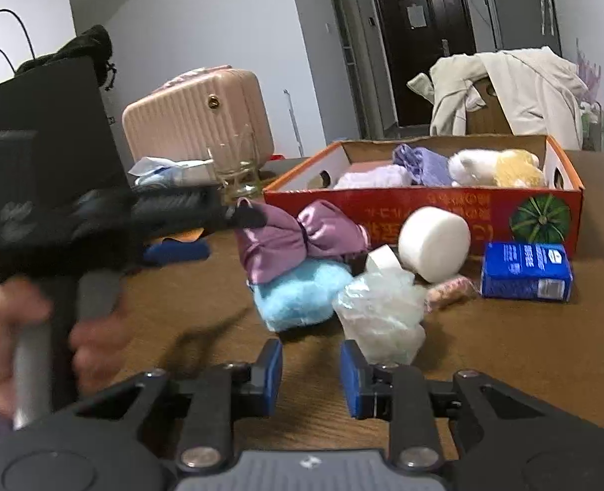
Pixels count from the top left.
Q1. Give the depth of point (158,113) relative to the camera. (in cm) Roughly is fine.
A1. 72 centimeters.

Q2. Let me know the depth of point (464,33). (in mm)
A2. 3735 millimeters.

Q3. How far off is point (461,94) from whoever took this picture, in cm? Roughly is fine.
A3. 106 centimeters.

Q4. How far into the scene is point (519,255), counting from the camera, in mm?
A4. 267 millimeters.

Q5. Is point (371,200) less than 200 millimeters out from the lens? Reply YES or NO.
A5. NO.

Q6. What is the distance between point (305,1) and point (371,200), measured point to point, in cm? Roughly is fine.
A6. 303 centimeters.

